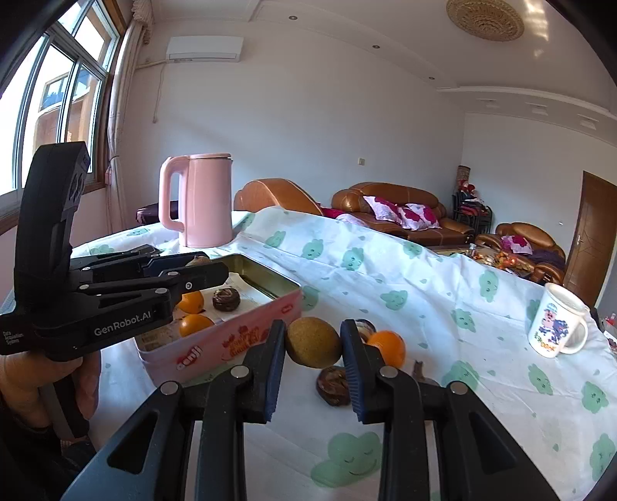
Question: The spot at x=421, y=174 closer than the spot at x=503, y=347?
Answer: no

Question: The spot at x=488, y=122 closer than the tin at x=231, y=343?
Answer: no

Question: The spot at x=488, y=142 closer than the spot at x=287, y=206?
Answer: no

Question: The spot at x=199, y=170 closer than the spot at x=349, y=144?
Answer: yes

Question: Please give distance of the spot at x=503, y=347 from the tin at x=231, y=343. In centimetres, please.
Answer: 36 cm

